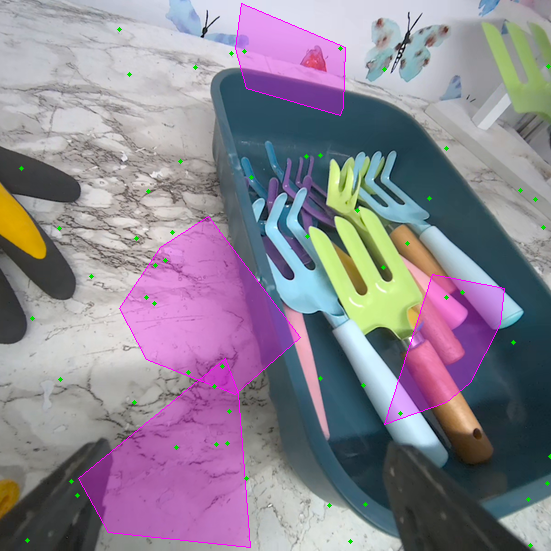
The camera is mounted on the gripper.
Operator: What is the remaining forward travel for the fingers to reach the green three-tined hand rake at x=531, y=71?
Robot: approx. 256 millimetres
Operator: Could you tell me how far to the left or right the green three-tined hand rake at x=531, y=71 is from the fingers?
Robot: right: 250 millimetres
